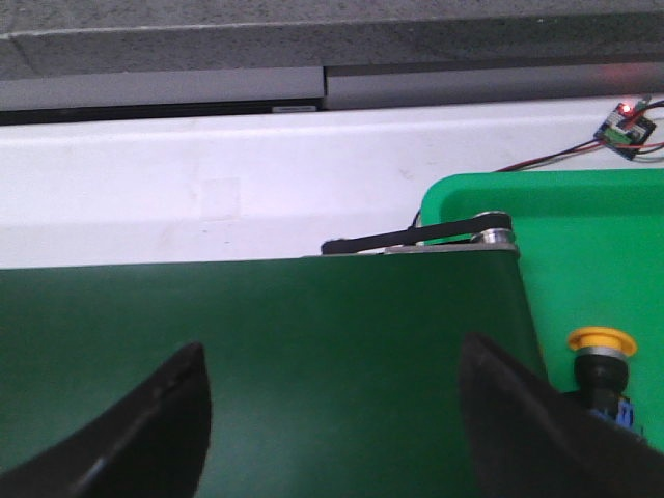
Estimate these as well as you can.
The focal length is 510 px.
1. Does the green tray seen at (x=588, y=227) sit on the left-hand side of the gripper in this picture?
No
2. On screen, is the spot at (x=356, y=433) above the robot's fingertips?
No
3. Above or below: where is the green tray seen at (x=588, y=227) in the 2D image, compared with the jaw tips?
Above
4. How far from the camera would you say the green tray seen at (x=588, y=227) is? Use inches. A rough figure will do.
15 inches
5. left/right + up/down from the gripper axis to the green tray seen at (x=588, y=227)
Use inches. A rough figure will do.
Right: 7 inches, down: 2 inches
